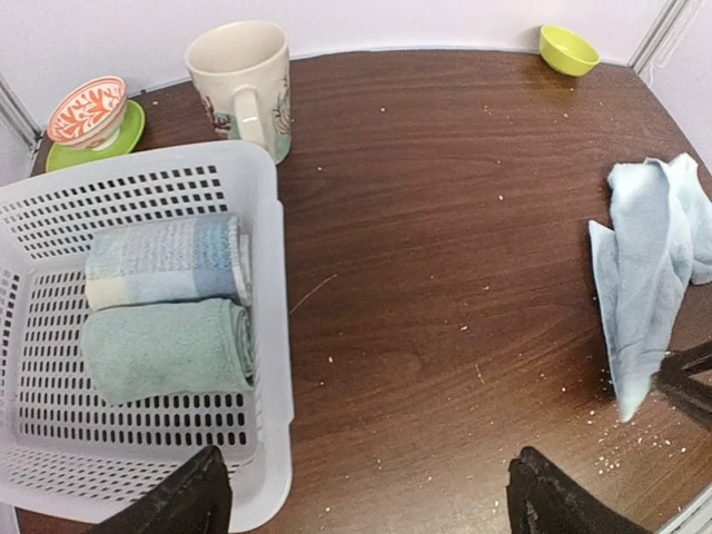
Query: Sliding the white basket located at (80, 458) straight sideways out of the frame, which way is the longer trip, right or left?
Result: Right
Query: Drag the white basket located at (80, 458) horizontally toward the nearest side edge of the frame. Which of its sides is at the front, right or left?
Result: Left
